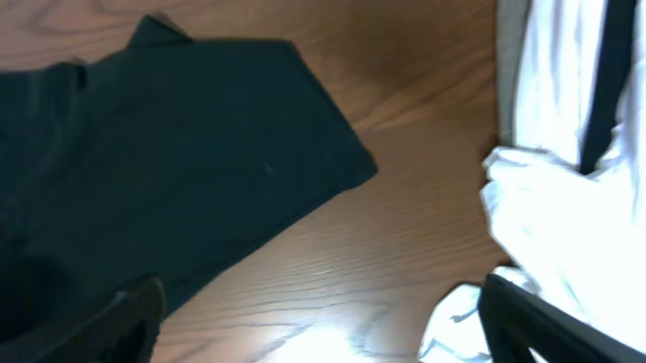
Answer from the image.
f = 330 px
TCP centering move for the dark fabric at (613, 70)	right 26.0 centimeters and up 4.0 centimeters
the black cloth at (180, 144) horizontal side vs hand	left
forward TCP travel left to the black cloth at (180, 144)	28.5 centimeters
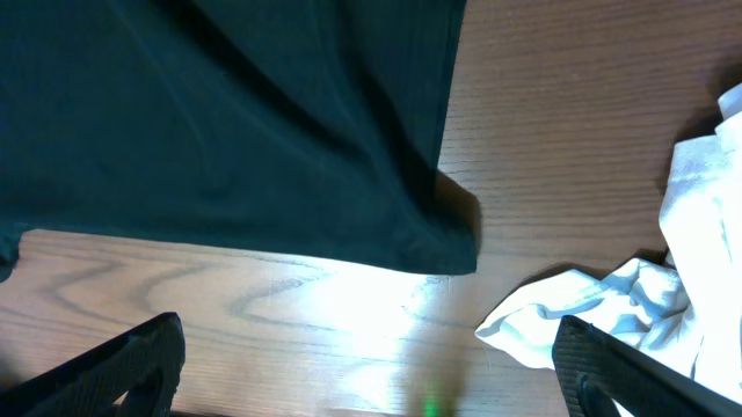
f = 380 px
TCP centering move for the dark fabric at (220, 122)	left 9.6 centimeters and up 2.0 centimeters
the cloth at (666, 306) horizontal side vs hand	right
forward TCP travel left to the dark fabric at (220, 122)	17.2 centimeters
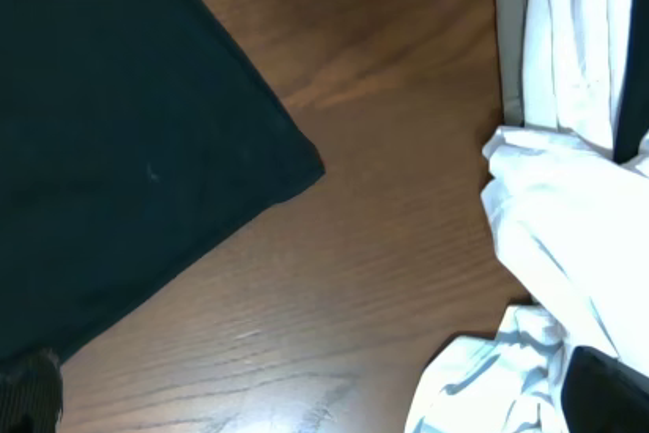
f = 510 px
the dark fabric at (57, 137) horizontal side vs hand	left
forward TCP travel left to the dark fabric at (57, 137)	26.4 centimeters
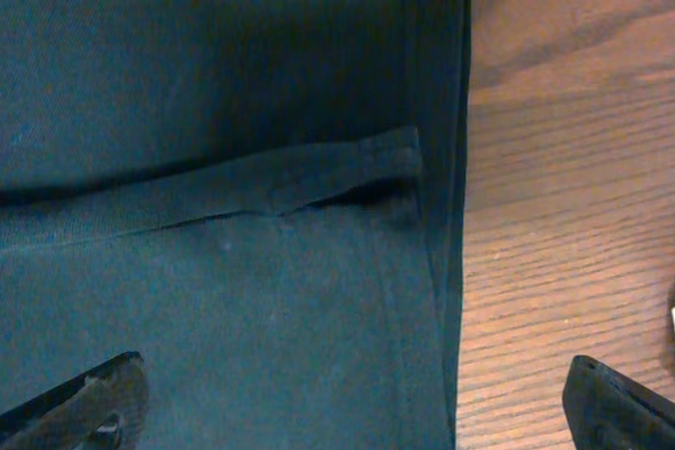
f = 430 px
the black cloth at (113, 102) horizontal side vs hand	left
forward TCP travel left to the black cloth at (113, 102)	7.1 centimeters
